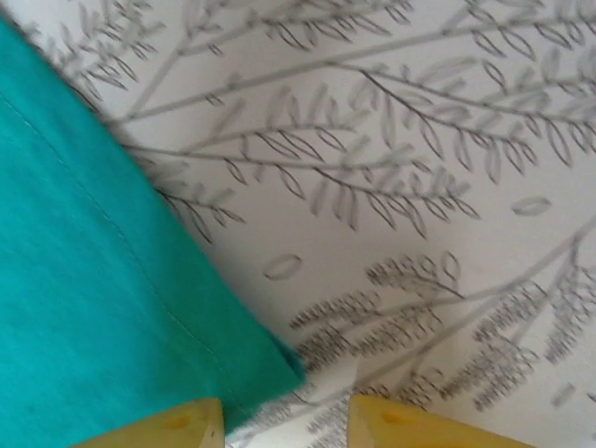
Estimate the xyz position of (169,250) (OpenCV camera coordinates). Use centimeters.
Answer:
(-2.7, 0.6, 9.6)

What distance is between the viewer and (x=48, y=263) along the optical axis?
100 millimetres

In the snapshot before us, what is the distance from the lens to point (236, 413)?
98 mm

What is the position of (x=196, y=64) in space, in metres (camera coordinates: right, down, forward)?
(-0.020, -0.031, 0.091)

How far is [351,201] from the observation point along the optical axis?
0.09 meters

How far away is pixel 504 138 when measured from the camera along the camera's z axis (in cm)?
8.3

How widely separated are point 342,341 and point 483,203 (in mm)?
38

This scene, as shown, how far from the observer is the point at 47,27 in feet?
0.31

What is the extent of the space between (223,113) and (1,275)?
0.06 metres

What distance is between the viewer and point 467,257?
0.09m

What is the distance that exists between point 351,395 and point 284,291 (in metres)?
0.02

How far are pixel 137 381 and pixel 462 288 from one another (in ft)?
0.24

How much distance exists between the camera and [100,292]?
0.10 m

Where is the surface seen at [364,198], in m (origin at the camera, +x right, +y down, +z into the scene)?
(0.013, -0.005, 0.088)

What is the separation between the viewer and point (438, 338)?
0.09 m

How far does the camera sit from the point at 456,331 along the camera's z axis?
3.47 inches

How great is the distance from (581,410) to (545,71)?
0.06m
